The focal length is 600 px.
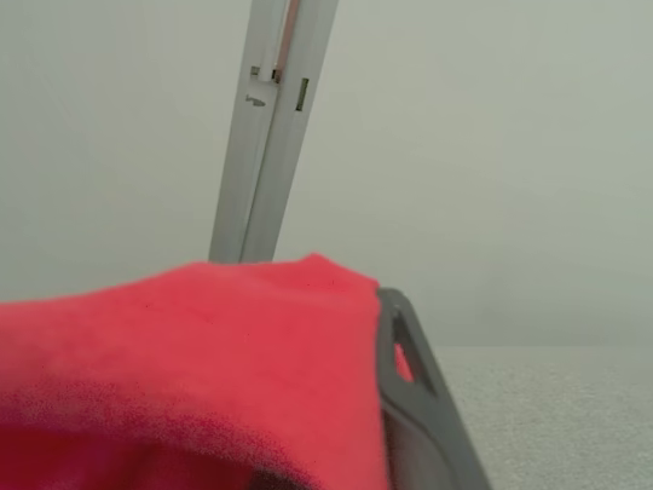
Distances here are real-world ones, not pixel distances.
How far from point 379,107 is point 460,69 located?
0.101 metres

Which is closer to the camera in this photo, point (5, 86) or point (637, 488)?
point (637, 488)

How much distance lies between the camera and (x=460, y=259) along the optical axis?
80.4 centimetres

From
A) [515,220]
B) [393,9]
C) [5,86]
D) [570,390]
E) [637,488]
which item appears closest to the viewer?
[637,488]

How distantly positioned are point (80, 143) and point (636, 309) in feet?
2.891

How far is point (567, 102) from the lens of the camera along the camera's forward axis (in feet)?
2.361

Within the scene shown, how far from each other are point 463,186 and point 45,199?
1.572ft

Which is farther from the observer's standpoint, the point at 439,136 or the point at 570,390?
the point at 439,136

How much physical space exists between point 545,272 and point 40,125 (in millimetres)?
684

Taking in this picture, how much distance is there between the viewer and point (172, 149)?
617 millimetres

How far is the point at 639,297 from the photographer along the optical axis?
957 millimetres

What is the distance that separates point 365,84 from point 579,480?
43.8 centimetres

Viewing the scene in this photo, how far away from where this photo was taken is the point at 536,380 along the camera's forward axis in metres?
0.479

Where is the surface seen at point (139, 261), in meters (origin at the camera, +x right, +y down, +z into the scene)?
(-0.208, 0.019, 0.669)

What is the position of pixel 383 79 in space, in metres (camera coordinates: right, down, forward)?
(0.063, -0.180, 0.642)

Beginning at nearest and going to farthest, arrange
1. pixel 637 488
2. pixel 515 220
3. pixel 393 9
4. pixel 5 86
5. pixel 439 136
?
pixel 637 488, pixel 5 86, pixel 393 9, pixel 439 136, pixel 515 220

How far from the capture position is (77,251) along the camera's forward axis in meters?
0.641

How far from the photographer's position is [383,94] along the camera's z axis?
2.136 ft

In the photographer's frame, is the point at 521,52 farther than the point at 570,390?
Yes

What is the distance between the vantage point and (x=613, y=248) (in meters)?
0.878

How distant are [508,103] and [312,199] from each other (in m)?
0.261

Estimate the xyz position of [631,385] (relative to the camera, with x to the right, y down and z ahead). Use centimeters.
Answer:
(26.9, 12.4, 50.6)

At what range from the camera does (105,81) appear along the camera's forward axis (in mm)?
566
